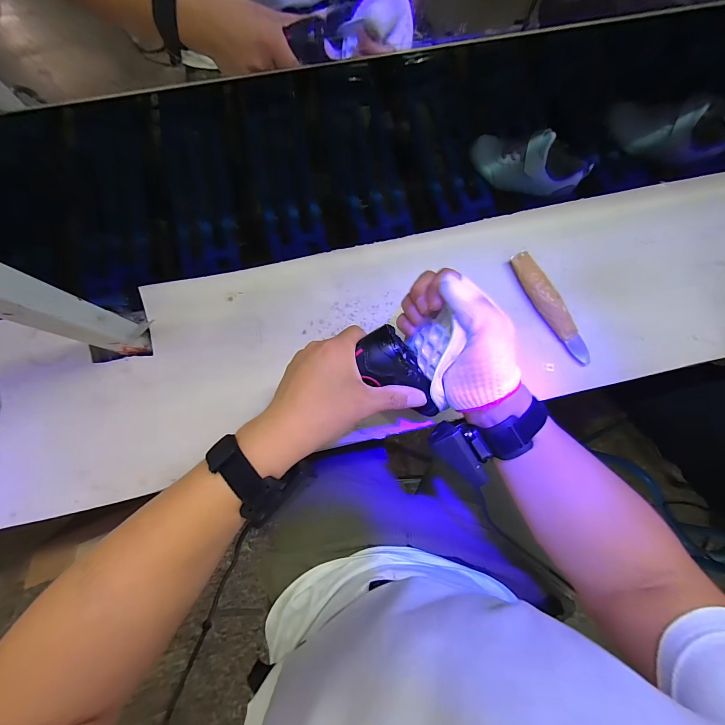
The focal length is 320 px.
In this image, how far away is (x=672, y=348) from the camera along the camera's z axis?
42.9 cm

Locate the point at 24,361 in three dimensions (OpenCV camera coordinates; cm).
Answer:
(-41.5, -0.1, 39.7)

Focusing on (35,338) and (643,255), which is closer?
(35,338)

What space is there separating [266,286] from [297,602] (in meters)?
0.424

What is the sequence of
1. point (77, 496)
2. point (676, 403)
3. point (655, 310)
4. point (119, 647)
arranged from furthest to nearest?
1. point (676, 403)
2. point (655, 310)
3. point (77, 496)
4. point (119, 647)

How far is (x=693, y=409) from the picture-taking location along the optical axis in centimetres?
63.3

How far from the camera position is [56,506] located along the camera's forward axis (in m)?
0.381

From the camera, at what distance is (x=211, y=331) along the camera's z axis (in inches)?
16.32

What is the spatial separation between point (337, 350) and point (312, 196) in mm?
375

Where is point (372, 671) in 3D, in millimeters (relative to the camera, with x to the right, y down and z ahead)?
(7, 211, 222)

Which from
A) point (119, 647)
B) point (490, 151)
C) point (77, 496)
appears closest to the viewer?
point (119, 647)

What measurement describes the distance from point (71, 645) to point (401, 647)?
0.212m

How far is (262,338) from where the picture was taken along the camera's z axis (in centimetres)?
42.0

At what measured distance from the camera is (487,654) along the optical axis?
21.9 centimetres

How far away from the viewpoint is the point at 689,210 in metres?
0.477

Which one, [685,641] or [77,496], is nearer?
[685,641]

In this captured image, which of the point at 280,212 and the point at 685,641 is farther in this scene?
the point at 280,212

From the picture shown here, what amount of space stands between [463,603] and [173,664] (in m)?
1.182

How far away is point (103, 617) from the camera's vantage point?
0.207m

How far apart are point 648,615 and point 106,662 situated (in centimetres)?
39.3

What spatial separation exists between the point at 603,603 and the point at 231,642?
3.804ft

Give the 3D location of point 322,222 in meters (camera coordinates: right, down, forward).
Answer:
(-0.065, -0.230, 0.530)

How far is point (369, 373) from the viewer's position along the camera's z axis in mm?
292
